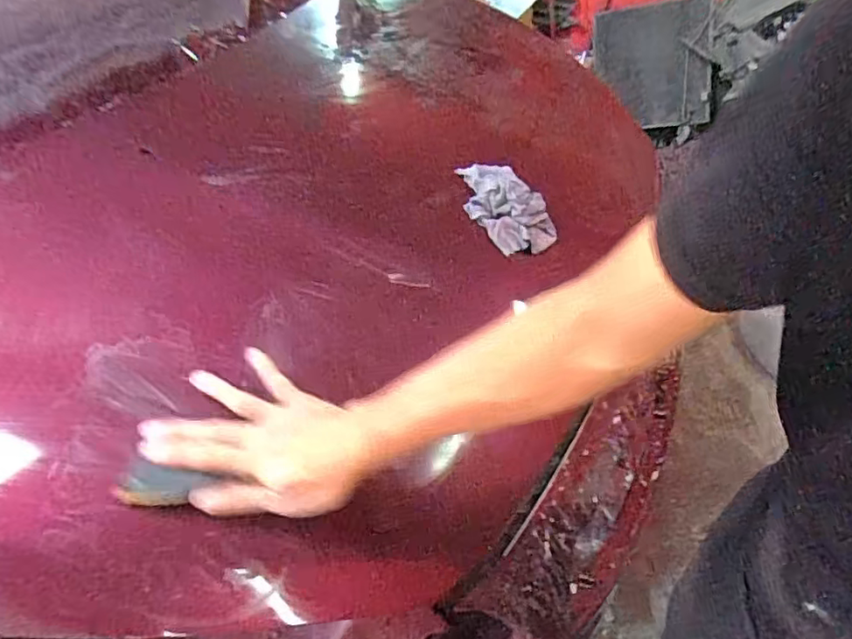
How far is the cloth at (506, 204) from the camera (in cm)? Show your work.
Endpoints: (468, 166), (546, 251)
True size ≈ 16.5 cm
Apparent size = √((546 - 468)² + (251 - 166)²) = 115 px
Focal length ≈ 590 px
Distance from the camera = focal length · true size / apparent size = 590 · 16.5 / 115 = 84.7 cm
